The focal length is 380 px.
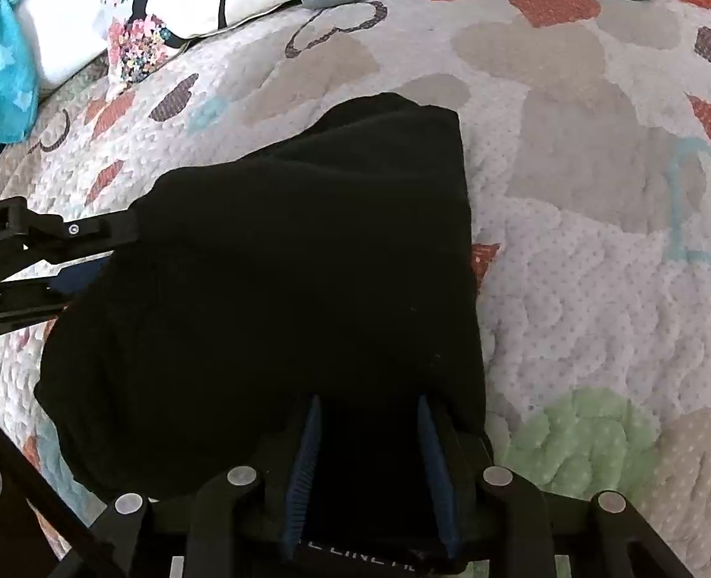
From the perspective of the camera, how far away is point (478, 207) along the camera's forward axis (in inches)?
6.41

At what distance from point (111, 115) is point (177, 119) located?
0.199m

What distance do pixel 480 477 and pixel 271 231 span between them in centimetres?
10.8

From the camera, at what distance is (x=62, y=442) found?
5.00 inches

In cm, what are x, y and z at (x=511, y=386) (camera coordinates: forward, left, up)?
(12.4, -5.4, -3.4)

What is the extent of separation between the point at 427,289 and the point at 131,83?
569 mm

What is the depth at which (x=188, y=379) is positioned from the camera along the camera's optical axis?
0.130 meters

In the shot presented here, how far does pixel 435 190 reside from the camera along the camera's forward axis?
139 millimetres

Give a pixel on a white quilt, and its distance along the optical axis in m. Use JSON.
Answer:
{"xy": [626, 261], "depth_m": 0.130}

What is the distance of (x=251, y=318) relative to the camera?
0.435 feet

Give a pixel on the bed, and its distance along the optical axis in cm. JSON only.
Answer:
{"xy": [626, 223], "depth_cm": 13.8}

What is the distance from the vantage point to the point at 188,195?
0.154m

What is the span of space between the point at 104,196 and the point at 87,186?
0.068 metres

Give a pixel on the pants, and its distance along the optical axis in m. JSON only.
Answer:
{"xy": [277, 261], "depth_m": 0.135}

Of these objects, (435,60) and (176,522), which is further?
(435,60)

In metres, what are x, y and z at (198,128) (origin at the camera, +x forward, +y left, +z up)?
(0.304, 0.143, 0.145)

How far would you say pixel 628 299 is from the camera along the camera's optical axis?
0.123m

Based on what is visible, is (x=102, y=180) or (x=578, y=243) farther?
(x=102, y=180)

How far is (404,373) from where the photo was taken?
0.118 meters

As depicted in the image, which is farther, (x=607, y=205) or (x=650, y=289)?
(x=607, y=205)
